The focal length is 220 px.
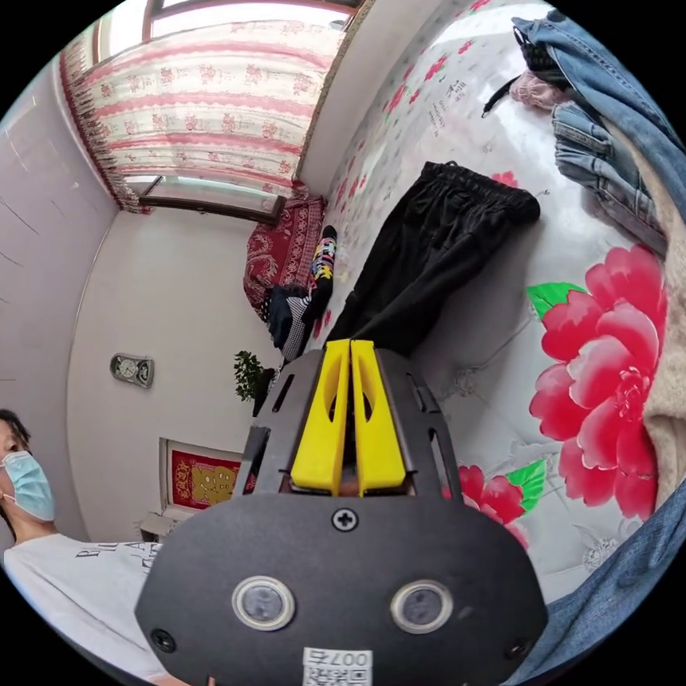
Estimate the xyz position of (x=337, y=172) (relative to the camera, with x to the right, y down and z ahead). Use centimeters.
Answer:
(-3.1, -123.4, 135.9)

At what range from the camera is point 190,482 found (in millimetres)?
1598

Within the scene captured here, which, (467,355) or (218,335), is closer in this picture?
(467,355)

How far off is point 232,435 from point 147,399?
2.773 ft

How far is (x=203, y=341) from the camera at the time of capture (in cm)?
169.1

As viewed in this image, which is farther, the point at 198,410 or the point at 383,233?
the point at 198,410

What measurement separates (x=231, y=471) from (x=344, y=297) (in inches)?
80.54

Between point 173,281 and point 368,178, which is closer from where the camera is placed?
point 368,178

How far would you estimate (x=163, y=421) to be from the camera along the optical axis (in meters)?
1.500

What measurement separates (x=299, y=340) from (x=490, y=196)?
38.71 inches

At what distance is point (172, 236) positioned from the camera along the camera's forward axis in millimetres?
1589

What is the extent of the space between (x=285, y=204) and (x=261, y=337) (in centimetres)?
113.6

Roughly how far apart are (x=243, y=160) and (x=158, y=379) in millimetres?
1847

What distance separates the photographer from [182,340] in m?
1.624

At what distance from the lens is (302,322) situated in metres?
0.928

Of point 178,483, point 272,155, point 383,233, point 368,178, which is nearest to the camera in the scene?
point 383,233

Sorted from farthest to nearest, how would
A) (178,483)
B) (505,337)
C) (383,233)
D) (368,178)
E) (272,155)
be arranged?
1. (178,483)
2. (272,155)
3. (368,178)
4. (383,233)
5. (505,337)

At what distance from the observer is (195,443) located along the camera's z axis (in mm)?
1591

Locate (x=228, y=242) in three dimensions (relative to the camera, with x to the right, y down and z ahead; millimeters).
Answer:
(-1041, -919, 1777)

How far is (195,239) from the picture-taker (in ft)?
5.455

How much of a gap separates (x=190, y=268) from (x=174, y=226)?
1.642ft

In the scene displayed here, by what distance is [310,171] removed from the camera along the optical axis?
4.431 ft

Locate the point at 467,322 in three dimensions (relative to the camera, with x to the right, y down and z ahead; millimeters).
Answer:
(134, -22, 219)
